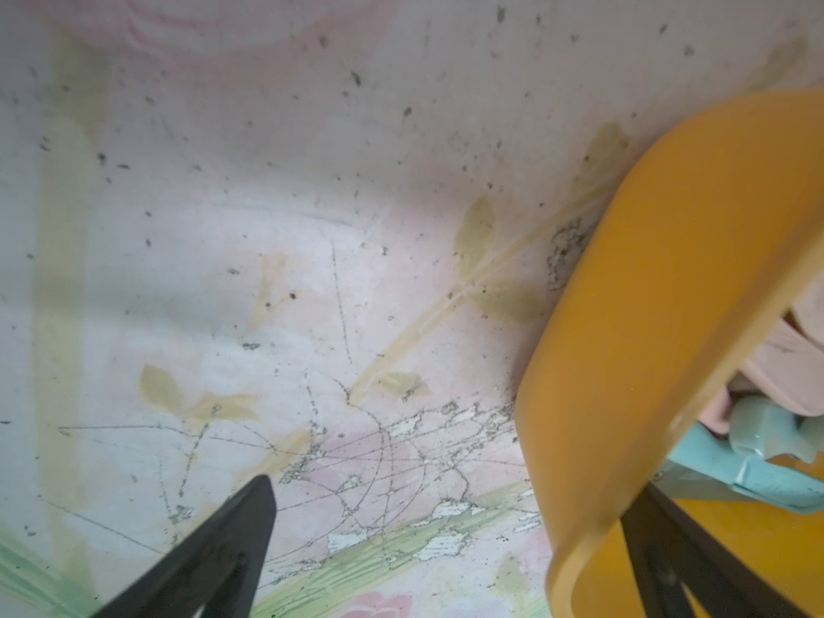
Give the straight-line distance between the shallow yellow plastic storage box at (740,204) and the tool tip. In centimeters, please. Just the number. 9.1
